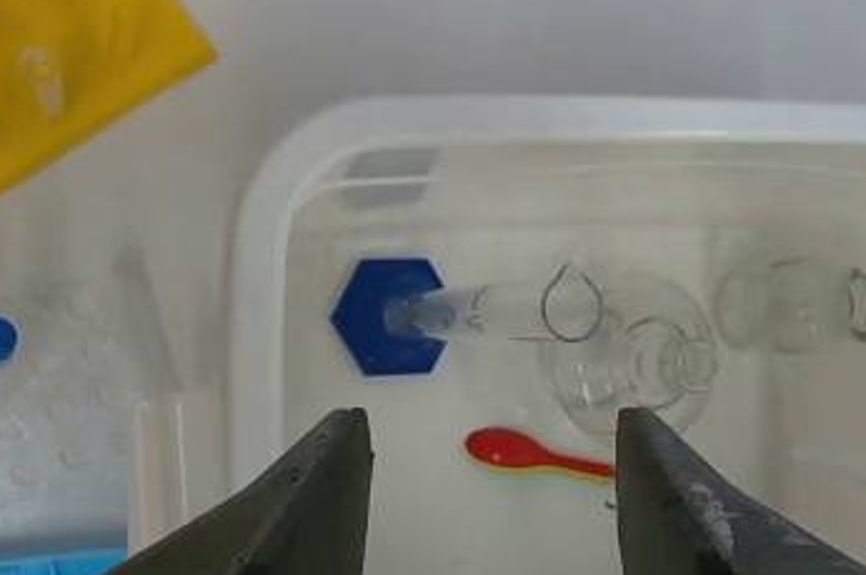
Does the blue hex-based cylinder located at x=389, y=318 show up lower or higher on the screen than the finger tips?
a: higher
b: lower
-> a
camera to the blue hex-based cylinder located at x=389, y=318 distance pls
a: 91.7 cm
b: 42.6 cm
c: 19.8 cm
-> b
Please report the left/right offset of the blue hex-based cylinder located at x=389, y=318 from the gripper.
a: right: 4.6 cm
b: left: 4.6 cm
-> b
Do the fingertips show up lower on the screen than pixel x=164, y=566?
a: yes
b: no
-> b
